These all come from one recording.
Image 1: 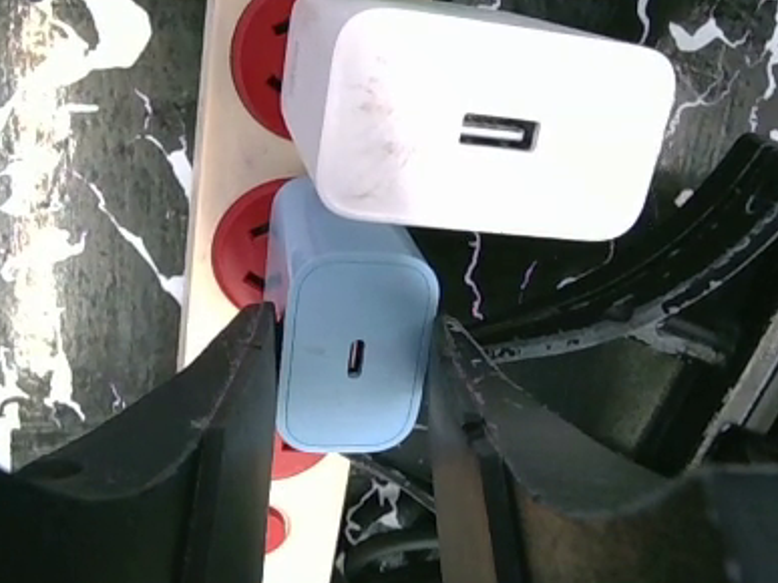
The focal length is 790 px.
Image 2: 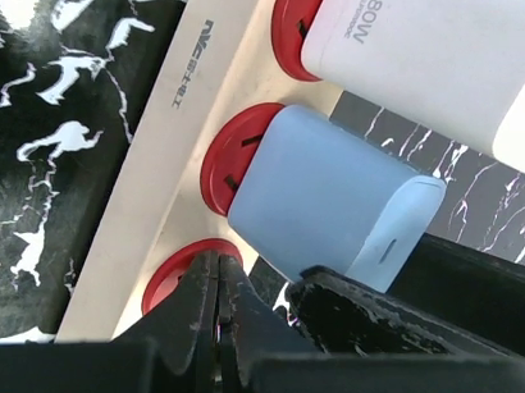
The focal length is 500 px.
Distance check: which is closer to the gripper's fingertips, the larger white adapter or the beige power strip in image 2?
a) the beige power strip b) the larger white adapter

a)

